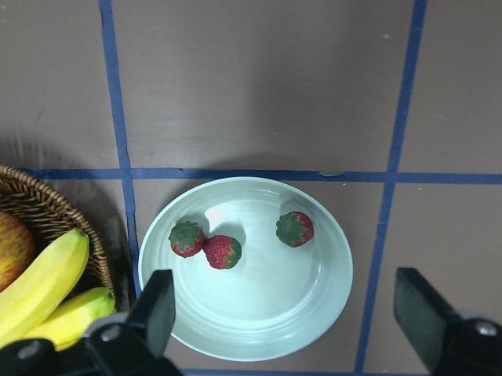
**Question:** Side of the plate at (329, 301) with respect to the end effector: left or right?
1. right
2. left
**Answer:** 1.

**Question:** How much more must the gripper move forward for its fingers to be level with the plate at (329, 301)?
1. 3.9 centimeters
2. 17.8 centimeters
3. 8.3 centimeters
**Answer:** 2.

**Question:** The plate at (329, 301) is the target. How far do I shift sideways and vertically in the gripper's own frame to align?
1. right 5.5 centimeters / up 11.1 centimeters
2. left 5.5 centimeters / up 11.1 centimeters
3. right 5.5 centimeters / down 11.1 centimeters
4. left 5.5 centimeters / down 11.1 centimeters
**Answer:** 3.

